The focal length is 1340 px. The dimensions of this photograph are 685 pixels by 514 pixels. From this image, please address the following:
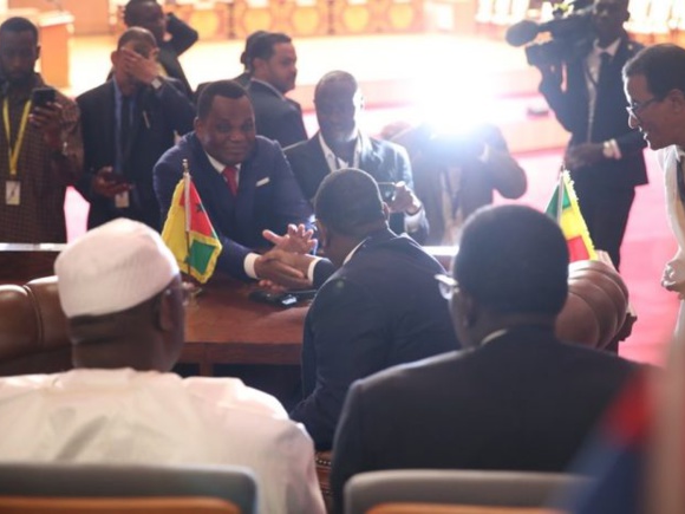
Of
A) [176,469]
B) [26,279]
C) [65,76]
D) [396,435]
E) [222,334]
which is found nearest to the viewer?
[176,469]

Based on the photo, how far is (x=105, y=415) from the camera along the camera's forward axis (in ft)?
7.24

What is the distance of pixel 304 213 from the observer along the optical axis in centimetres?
476

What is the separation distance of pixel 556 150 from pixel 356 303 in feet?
29.6

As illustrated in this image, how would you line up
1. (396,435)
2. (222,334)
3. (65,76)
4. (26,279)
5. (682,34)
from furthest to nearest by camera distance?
(682,34), (65,76), (26,279), (222,334), (396,435)

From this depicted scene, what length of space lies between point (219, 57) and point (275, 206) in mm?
9937

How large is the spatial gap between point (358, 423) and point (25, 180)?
3.90 m

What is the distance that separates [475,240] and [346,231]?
1.30m

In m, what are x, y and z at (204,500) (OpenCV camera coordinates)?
(-0.17, 0.31, 1.71)

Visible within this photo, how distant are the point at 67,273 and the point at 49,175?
3453 millimetres

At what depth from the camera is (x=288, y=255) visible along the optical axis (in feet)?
13.5

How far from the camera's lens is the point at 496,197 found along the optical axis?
9.35 m

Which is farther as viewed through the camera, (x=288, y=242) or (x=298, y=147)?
(x=298, y=147)

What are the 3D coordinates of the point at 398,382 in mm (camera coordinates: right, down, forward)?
(86, 191, 2046)

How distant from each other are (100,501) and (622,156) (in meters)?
4.61

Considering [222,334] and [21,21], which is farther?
[21,21]

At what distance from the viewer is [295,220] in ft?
15.5

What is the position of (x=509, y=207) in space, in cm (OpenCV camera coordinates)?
(27, -8, 217)

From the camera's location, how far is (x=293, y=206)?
4.74 metres

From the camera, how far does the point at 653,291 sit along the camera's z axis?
7014mm

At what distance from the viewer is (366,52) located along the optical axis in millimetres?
15279

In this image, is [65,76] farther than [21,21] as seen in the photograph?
Yes

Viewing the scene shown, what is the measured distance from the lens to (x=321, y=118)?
513cm
